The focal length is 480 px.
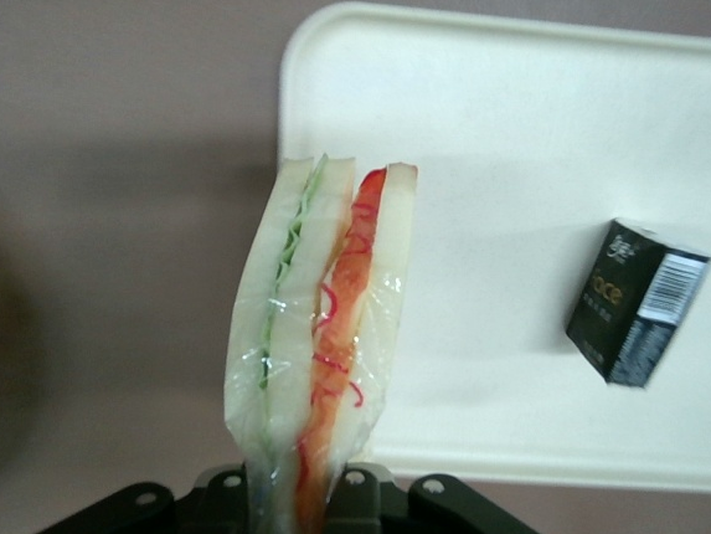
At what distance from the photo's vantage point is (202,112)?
0.809ft

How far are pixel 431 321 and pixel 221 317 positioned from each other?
0.404ft

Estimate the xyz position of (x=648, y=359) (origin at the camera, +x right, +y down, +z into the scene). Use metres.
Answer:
(0.142, 0.045, 0.229)

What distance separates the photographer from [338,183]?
149 mm

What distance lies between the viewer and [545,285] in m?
0.27

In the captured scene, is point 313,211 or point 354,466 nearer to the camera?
point 354,466

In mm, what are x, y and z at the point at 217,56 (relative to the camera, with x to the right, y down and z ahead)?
(-67, -103, 238)

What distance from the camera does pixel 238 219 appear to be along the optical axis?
0.869 feet

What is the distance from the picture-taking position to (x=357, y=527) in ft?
0.29

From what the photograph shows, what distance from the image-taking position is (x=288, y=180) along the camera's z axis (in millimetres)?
155

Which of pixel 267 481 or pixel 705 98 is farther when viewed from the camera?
pixel 705 98

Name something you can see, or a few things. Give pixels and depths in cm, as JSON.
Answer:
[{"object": "sandwich", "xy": [317, 330], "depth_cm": 12.1}, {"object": "cream tray", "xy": [523, 119], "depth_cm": 24.3}, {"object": "black box", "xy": [635, 302], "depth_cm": 22.3}]

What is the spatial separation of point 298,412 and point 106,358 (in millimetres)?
229

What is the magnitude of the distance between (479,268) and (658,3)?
0.499 ft

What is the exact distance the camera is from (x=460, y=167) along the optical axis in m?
0.25

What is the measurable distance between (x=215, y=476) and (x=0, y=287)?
246mm

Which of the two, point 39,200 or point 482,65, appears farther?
point 39,200

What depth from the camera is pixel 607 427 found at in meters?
0.30
